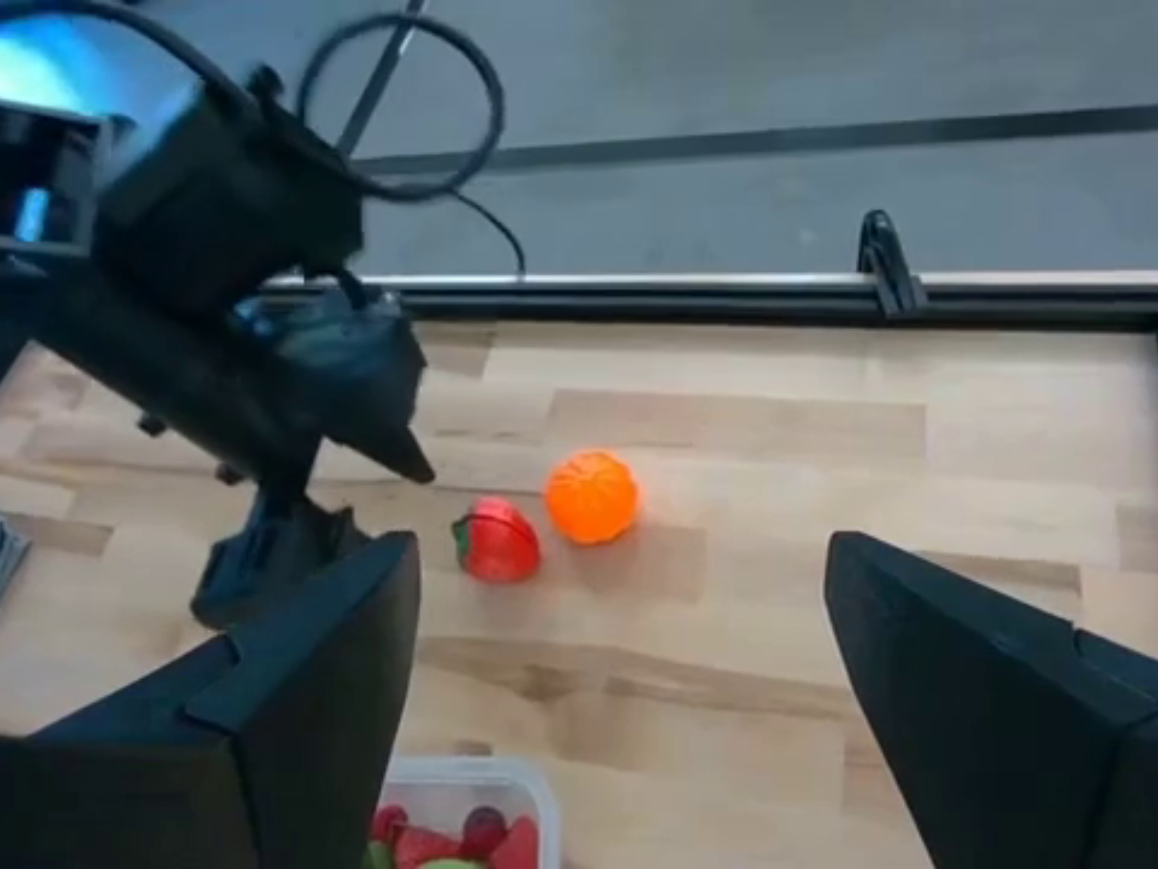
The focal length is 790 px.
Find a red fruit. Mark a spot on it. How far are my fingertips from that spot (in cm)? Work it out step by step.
Where the fingertips would meet: pixel (647, 566), depth ≈ 10.9 cm
Red fruit: pixel (498, 541), depth ≈ 43.0 cm
Ahead = object depth − fingertip depth = 43.0 − 10.9 = 32.1 cm
Right of the fingertips ≈ -5.0 cm
Down from the fingertips ≈ 4.1 cm
Distance = √(ahead² + right² + down²) = √(32.1² + (-5.0)² + 4.1²) = 32.7 cm
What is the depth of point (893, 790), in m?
0.35
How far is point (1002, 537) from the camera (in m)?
0.40
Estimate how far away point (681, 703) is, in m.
0.40
